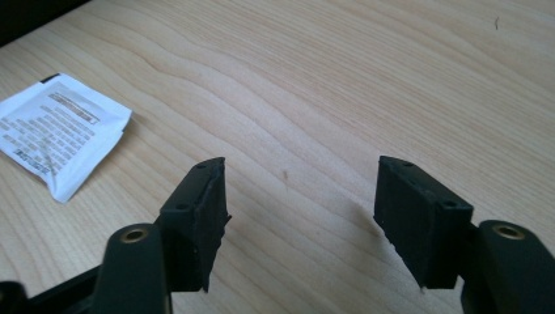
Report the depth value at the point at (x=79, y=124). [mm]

About 134 mm.

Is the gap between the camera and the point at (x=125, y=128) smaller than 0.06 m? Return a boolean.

False

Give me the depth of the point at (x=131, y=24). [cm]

About 17.8 cm.

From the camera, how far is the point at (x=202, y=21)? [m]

About 0.177 m.

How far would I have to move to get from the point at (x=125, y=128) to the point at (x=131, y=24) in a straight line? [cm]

About 8.3 cm.

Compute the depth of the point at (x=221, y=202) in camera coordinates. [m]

About 0.088 m.

